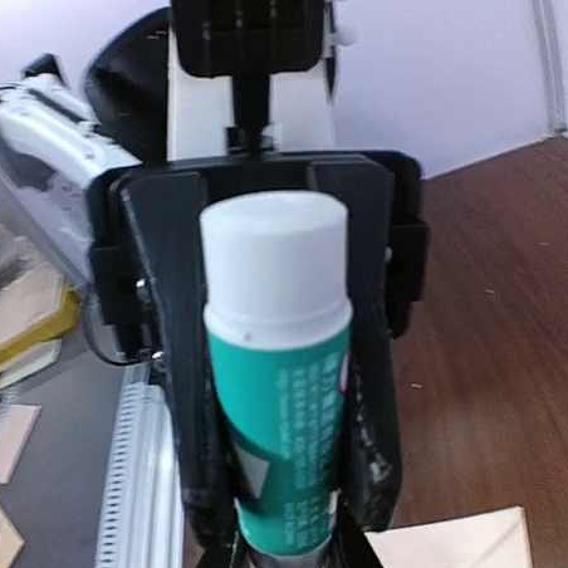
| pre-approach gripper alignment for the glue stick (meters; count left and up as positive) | (0.002, 0.059) |
